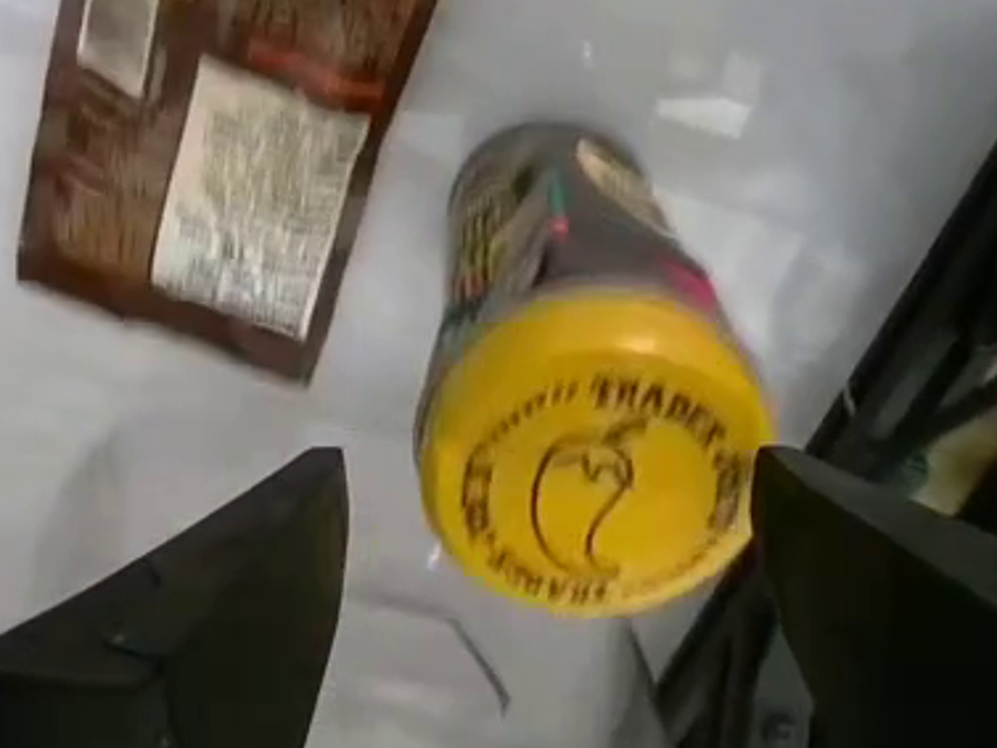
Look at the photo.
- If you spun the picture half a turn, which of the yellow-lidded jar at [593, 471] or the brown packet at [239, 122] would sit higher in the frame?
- The yellow-lidded jar
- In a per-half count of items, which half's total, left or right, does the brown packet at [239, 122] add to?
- Left
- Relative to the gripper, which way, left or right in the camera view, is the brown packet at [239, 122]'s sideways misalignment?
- Left
